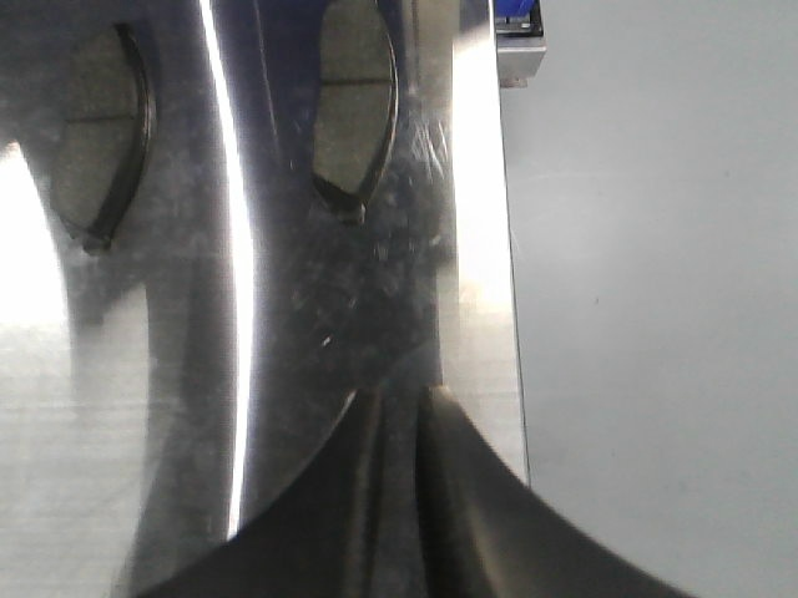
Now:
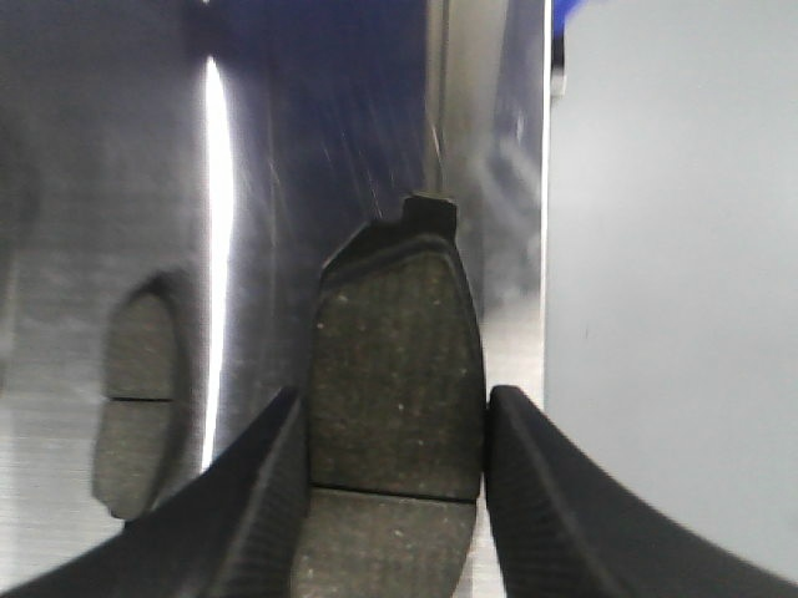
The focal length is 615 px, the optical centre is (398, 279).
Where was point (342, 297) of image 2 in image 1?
moved
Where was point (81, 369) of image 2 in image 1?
[42, 106]
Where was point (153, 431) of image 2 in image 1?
[111, 142]
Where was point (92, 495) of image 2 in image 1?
[51, 216]
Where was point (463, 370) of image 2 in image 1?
moved
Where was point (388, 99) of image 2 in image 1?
out of view
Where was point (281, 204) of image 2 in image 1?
out of view
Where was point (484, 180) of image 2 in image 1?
out of view
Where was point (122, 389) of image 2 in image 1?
[81, 113]
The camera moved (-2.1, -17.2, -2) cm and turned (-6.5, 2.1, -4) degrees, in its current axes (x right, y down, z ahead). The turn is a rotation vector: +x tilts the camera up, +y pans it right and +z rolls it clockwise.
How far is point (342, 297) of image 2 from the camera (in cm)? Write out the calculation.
Match in image 1: it moved, so can't triangulate
Depth by eye ≈ 11.7 cm
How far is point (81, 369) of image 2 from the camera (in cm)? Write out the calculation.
Match in image 1: (42, 106)
Lens distortion: small
Corrected for the turn = (42, 106) rotated by (6.5, -2.1, 4) degrees = (12, -4)
Parallax in y = -4 - 369 = -373 px
Pixels from centre = -4 - 279 = -283 px
Depth = (focal length * move down - pixels from centre * move ahead) / parallax = (615 * (-17.2) - (-283) * (-2)) / (-373) = (-10578 - 566) / (-373) = -11144 / (-373) = 29.9 cm
